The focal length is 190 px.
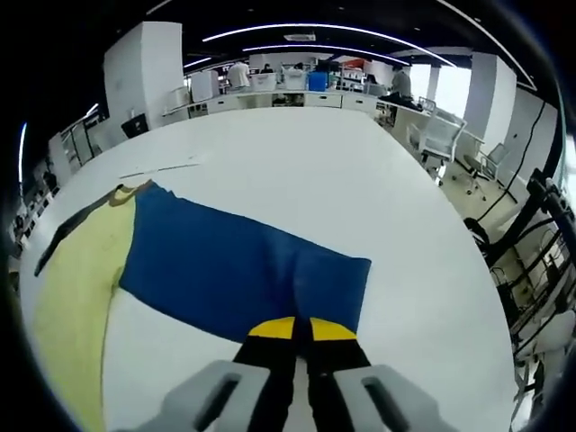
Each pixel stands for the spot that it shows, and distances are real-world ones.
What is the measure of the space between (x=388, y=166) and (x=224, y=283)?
0.323m

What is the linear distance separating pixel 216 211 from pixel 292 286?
136 millimetres

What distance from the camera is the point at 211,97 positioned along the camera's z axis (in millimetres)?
1723

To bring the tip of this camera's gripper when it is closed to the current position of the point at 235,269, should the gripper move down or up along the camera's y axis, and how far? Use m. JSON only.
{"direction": "up", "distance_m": 0.021}

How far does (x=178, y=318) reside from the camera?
12.2 cm

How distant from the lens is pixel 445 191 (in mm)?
1785

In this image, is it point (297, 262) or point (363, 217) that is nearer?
point (297, 262)

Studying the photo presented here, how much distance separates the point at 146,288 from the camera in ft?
0.443

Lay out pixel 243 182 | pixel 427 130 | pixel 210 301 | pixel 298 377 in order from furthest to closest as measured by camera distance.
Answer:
pixel 427 130, pixel 243 182, pixel 210 301, pixel 298 377

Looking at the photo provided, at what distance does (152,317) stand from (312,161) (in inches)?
12.24

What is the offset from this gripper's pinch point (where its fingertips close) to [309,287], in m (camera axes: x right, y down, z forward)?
(-0.003, -0.012, 0.011)

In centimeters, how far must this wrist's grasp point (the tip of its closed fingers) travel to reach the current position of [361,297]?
3.9

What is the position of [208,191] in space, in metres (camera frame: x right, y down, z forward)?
(-0.130, -0.056, 0.248)

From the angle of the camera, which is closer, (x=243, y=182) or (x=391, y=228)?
(x=391, y=228)

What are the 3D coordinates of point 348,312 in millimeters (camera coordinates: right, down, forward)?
(37, 61, 127)

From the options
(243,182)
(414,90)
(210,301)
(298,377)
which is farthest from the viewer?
(414,90)

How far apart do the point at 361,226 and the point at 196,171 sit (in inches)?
11.42

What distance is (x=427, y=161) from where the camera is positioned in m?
1.953

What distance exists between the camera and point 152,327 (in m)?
0.112

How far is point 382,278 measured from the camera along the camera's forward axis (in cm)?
15.1

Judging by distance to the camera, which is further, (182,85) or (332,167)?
(182,85)

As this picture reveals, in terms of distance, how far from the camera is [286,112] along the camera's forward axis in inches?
25.27

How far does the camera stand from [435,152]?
1.490 meters

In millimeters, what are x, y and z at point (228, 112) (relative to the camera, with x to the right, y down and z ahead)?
(-328, -548, 722)

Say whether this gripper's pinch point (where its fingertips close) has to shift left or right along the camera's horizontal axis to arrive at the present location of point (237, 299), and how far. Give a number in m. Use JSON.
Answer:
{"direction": "left", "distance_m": 0.060}

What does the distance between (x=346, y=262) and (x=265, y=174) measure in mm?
187

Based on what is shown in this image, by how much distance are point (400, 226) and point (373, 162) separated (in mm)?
169
